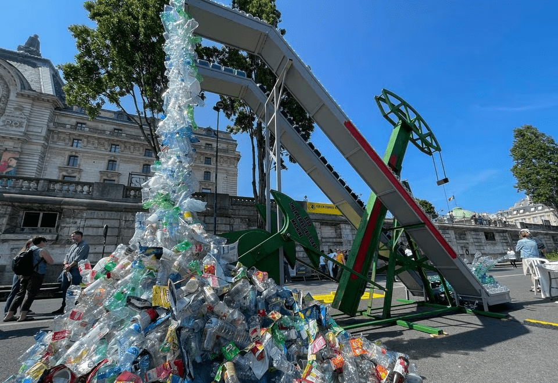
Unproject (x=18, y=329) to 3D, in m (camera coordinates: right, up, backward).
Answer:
(-4.73, -2.49, -4.70)

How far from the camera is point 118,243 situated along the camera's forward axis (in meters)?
13.8

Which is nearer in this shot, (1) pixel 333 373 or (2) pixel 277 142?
(1) pixel 333 373

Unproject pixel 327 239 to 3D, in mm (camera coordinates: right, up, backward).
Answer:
(3617, -3574, -19312)

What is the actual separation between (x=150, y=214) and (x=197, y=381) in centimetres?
204

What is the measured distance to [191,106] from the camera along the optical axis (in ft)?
12.5

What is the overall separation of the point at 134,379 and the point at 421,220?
4.79 metres

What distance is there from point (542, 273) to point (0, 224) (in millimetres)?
20441

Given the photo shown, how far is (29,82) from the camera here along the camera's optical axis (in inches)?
1396

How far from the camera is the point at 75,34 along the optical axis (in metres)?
13.4

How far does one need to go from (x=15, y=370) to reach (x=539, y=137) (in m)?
47.7

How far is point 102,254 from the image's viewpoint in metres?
13.3

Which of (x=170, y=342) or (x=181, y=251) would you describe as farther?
(x=181, y=251)

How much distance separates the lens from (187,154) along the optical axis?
3.68 metres

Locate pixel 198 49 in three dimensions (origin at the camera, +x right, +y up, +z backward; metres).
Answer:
(-4.46, 7.85, -14.37)

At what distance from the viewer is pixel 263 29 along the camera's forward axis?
4480mm

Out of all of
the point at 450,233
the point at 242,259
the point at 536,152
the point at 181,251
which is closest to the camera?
the point at 181,251

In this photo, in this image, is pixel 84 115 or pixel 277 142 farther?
pixel 84 115

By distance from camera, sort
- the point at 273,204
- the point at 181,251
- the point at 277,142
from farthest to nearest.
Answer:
the point at 273,204 → the point at 277,142 → the point at 181,251

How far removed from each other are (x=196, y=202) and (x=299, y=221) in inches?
63.6

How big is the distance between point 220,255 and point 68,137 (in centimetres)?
4202

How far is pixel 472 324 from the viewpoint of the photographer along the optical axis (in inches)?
179

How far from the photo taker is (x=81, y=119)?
118ft
